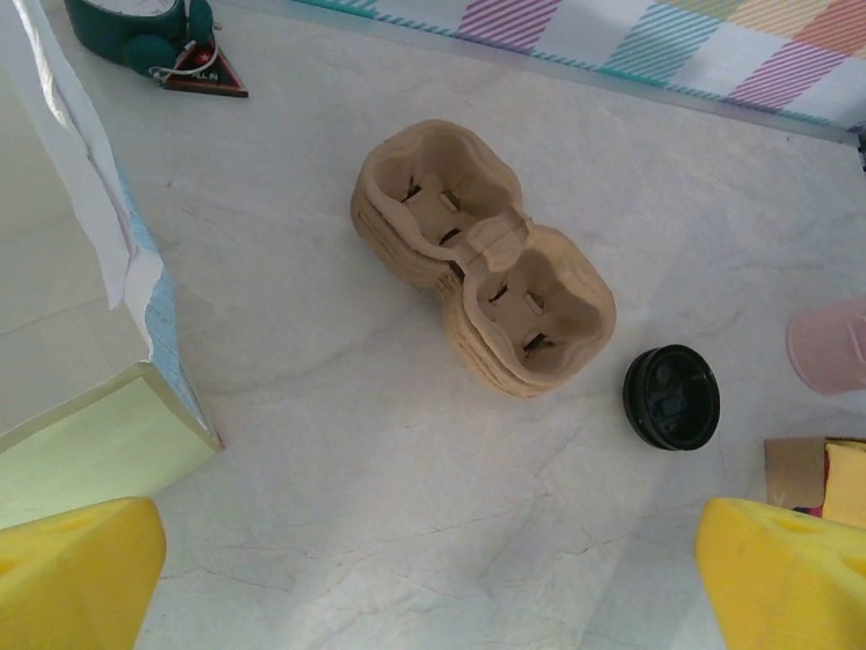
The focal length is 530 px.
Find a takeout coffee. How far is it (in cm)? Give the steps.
Position in the image: (671, 397)
Edges: (671, 344), (671, 450)
Span in pixels = 450 - 344 = 106 px
Real span ≈ 9.0 cm
Distance = focal length · real span / span in pixels = 530 · 9.0 / 106 = 45.0 cm
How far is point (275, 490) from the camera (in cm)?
37.6
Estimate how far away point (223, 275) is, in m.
0.407
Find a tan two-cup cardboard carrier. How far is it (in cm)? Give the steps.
Position in the image: (481, 257)
Edges: (384, 142), (577, 370)
Span in pixels = √((577 - 384)² + (370 - 142)²) = 299 px
Real span ≈ 20.9 cm
Distance = focal length · real span / span in pixels = 530 · 20.9 / 299 = 37.0 cm
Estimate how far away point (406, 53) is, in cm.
51.5
